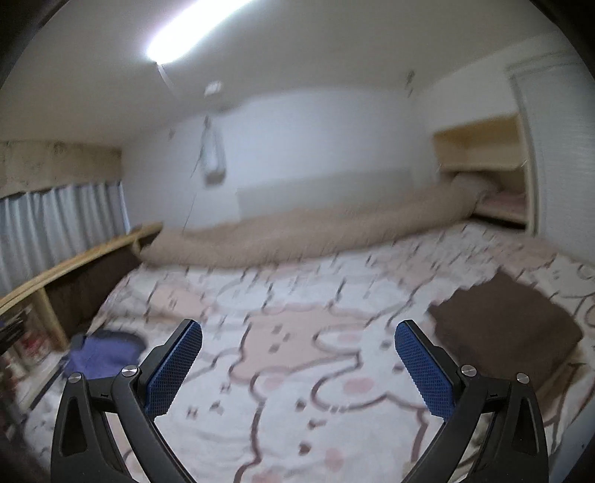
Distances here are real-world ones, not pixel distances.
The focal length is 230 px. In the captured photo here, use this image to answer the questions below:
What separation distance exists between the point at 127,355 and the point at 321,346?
54.8 cm

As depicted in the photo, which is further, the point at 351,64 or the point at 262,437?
the point at 351,64

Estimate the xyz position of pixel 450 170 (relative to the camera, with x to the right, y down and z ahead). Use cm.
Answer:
(104.3, -59.2, 125.4)

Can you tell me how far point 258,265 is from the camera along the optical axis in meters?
1.111

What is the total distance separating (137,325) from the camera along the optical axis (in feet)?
2.268

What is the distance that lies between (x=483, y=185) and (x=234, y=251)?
5.206ft

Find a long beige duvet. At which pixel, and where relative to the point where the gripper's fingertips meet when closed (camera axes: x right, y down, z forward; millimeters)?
(316, 230), offset (85, -163, 1015)

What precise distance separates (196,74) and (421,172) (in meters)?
1.470

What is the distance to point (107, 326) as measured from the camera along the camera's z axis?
658mm

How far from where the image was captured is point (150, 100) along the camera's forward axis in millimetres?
748

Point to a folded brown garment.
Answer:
[510, 323]

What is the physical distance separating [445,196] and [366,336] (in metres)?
1.110

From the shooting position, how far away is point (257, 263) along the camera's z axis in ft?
3.642

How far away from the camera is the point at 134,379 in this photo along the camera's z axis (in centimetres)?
5.8

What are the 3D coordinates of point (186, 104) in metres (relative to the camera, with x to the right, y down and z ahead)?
(-0.616, -0.828, 0.938)

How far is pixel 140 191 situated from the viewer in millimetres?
1252

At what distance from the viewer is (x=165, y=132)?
3.791 feet

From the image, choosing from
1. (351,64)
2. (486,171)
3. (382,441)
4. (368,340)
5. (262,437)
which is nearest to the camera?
(382,441)

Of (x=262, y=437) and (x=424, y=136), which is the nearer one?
(x=262, y=437)
